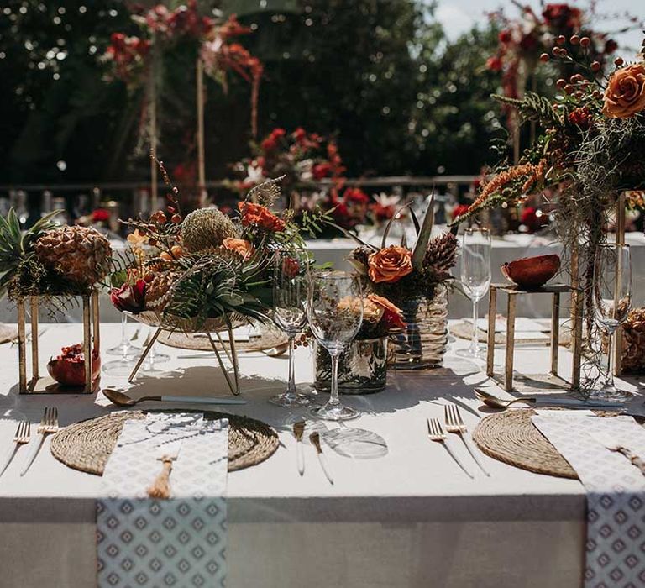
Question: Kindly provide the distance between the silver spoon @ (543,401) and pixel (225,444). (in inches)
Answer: 21.6 in

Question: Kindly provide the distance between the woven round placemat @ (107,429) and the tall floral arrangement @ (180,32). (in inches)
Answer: 117.3 in

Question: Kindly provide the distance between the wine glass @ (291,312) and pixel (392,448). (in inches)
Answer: 11.1 in

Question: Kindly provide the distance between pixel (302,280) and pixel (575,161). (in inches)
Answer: 18.9 in

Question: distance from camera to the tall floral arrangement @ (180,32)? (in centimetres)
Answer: 464.1 cm

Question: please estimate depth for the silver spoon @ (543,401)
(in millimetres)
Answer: 2078 mm

